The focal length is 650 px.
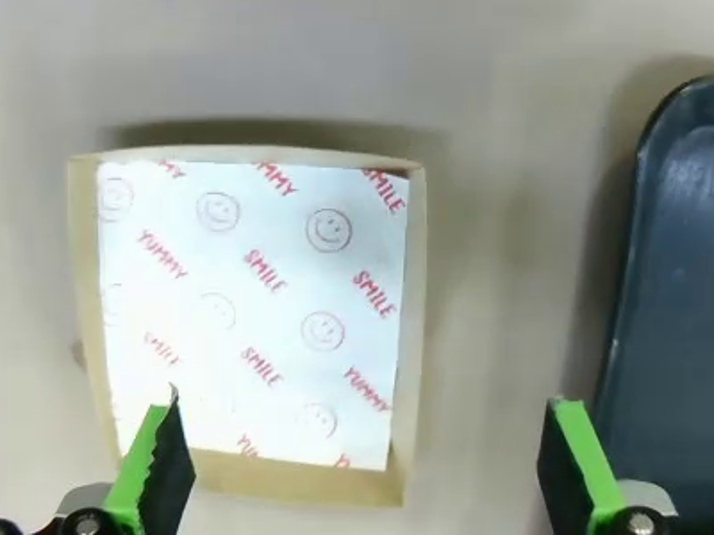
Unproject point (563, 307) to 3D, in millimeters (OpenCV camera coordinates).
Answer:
(81, 16, 248)

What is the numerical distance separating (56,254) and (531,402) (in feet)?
0.710

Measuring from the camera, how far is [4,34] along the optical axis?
23.6 cm

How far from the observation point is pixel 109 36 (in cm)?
23.2

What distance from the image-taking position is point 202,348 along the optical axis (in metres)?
0.271

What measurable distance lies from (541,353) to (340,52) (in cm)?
14.2

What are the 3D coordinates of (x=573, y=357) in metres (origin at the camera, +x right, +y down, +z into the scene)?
(0.089, 0.037, 0.254)

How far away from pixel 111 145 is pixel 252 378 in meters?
0.115

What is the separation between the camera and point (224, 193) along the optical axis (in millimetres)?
244

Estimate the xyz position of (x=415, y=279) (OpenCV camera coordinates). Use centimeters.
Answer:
(2.2, 0.5, 24.8)

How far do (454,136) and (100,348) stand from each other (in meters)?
0.165

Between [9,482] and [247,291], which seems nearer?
[247,291]

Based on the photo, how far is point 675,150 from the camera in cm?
21.6

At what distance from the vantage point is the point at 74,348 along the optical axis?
0.932ft

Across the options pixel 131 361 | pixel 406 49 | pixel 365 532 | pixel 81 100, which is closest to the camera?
pixel 406 49

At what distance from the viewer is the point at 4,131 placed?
0.823 feet

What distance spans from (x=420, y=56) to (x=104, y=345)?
0.171 m

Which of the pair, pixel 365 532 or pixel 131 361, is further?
pixel 365 532

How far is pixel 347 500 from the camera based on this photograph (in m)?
0.259

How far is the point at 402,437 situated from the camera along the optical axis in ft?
0.883

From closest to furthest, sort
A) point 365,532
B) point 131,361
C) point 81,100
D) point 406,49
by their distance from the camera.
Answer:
point 406,49 → point 81,100 → point 131,361 → point 365,532

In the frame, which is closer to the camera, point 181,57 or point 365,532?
point 181,57

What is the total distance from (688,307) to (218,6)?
21.6 centimetres
